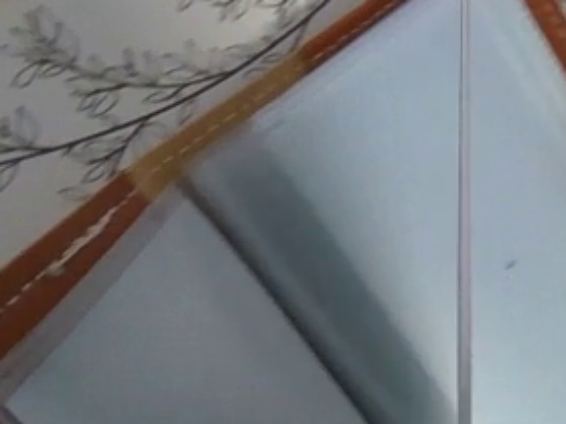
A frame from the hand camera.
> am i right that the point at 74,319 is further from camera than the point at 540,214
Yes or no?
no
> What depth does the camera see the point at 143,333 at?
It's 12.8 centimetres away.
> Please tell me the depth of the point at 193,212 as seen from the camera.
It's 13.3 centimetres away.
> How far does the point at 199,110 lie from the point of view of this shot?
Close to 14.3 centimetres.
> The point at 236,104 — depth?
About 14.5 centimetres.
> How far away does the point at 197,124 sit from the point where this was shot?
Depth: 14.2 centimetres.
